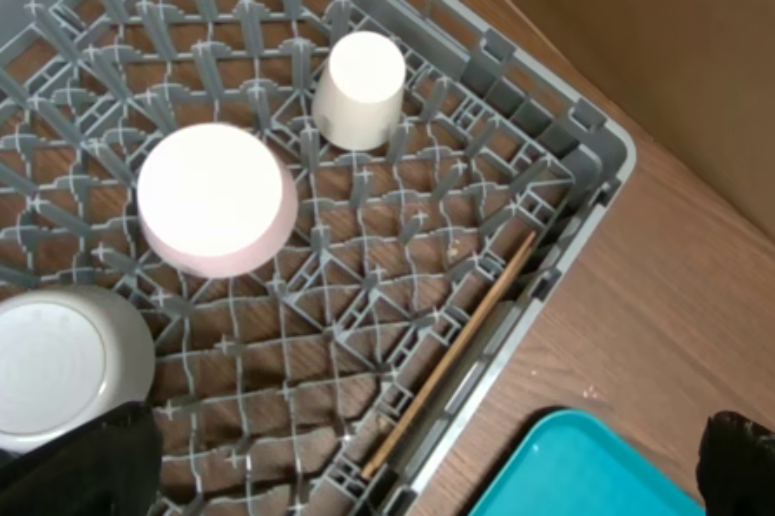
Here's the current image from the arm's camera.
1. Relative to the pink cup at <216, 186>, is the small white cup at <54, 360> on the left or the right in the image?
Left
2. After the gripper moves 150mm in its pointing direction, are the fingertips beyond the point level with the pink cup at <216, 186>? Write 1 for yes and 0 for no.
0
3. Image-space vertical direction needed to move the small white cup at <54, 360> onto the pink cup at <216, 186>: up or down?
Up
